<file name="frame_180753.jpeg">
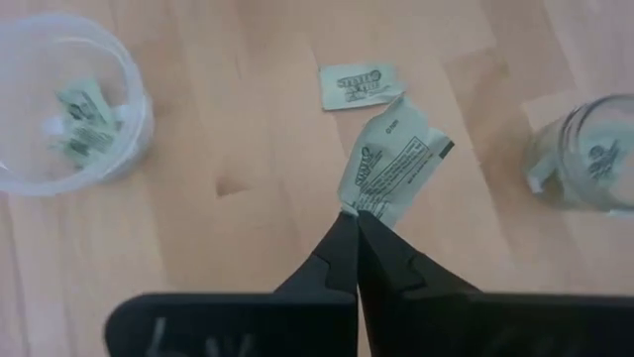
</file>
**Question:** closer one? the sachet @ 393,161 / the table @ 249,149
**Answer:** The sachet

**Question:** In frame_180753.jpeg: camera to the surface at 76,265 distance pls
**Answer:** 8.5 inches

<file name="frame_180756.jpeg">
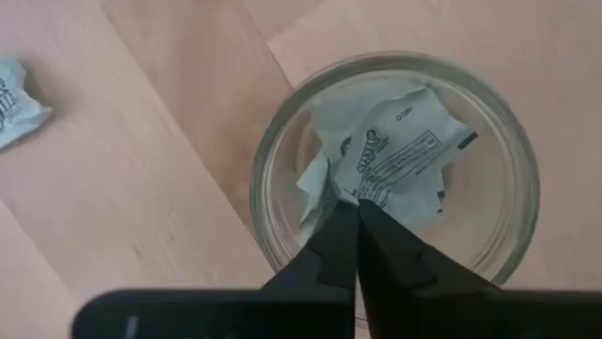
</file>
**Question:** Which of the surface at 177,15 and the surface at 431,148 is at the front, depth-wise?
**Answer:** The surface at 431,148

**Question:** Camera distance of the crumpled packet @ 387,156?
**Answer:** 4.3 inches

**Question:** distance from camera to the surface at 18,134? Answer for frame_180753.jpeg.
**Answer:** 8.3 inches

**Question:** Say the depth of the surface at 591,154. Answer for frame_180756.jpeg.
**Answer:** 4.8 inches

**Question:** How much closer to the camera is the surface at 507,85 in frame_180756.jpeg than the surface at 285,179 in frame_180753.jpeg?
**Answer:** 4.2 inches

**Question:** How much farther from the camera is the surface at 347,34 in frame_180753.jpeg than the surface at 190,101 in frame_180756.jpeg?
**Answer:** 4.2 inches

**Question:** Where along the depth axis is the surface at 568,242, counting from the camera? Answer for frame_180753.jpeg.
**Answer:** 8.9 inches

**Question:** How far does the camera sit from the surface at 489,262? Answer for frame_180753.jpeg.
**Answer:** 8.8 inches

